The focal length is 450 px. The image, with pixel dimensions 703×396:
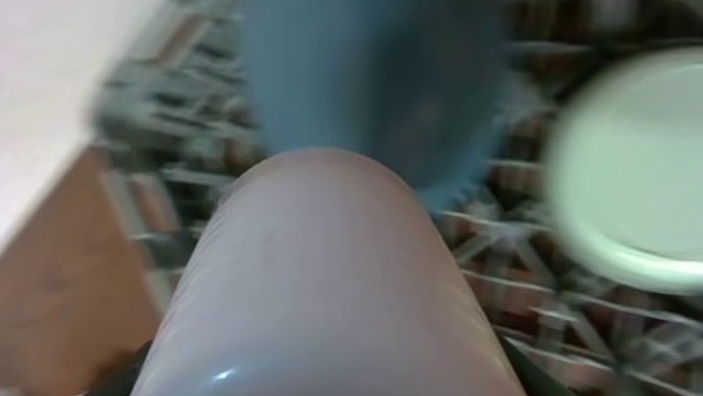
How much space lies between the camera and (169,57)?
14.79 inches

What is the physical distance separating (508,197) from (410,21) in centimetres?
14.6

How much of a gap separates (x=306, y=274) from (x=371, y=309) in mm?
13

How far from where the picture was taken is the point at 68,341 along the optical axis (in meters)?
0.532

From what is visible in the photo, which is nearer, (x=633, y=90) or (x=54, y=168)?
(x=633, y=90)

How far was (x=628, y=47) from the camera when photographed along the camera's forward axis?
0.267 meters

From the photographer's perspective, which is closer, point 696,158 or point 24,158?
point 696,158

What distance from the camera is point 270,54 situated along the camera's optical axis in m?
0.262

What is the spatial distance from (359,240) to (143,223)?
30.3 centimetres

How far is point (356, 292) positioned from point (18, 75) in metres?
0.489

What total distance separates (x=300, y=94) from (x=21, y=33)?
1.023ft

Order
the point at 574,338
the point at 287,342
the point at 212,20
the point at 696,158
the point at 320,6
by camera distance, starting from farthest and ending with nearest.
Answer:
the point at 212,20 > the point at 574,338 > the point at 320,6 > the point at 696,158 > the point at 287,342

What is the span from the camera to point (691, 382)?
24.7 centimetres

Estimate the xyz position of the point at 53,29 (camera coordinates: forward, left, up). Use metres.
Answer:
(0.397, 0.271, 0.153)

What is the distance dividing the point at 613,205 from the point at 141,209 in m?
0.319

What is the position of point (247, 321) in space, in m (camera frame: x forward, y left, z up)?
(0.066, 0.016, -0.018)

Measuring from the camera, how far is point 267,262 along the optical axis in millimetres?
78

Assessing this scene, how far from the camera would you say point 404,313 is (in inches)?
2.67

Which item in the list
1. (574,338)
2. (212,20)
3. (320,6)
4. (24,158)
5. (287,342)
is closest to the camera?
(287,342)

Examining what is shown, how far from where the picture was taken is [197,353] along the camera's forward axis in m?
0.064

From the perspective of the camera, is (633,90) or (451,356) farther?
(633,90)

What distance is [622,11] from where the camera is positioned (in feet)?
0.883

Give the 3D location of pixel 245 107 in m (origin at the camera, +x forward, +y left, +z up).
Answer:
(0.398, 0.094, 0.080)
